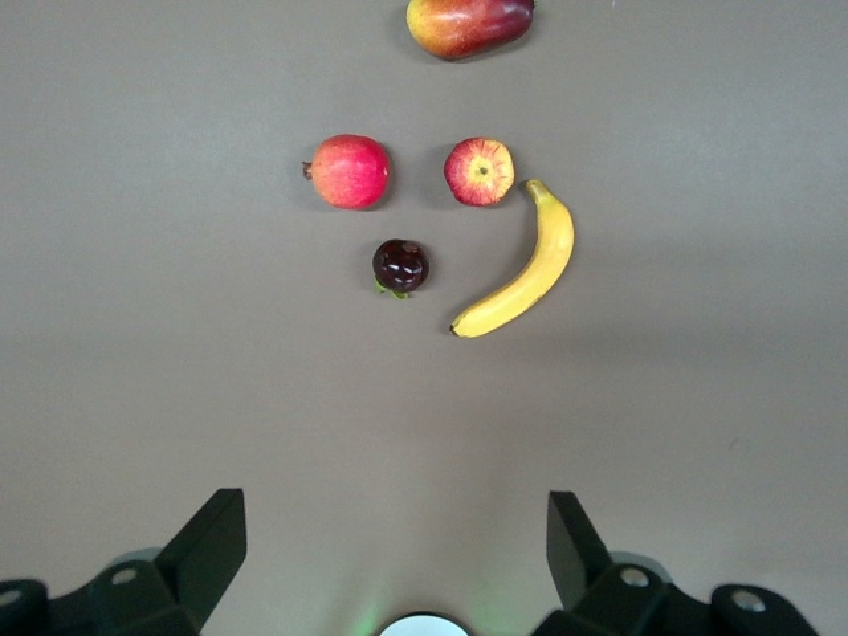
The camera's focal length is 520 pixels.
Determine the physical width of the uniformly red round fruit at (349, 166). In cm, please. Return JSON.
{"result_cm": 9}
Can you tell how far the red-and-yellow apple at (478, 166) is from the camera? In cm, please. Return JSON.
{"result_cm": 50}
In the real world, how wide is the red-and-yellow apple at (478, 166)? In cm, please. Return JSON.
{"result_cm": 7}
